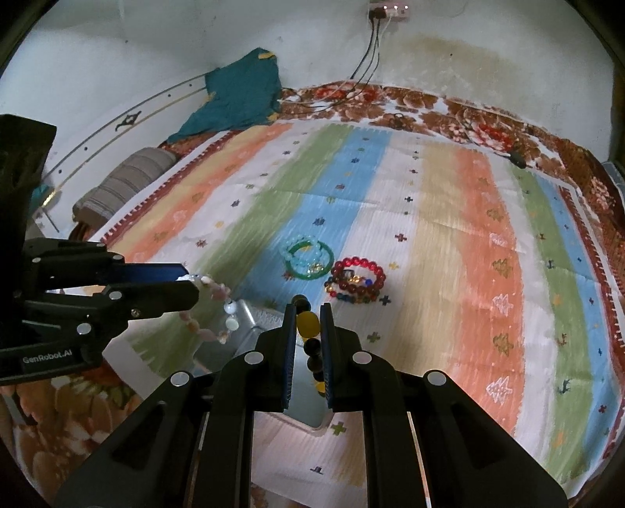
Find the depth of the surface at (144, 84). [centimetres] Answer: It's about 68.6 centimetres away.
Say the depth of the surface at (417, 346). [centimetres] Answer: Somewhere near 25.8 centimetres.
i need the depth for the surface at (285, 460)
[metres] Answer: Roughly 0.168 metres from the viewpoint.
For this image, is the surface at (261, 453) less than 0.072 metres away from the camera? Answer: nope
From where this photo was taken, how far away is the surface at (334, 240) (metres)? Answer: It's 0.385 metres away.
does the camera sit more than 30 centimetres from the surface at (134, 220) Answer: yep
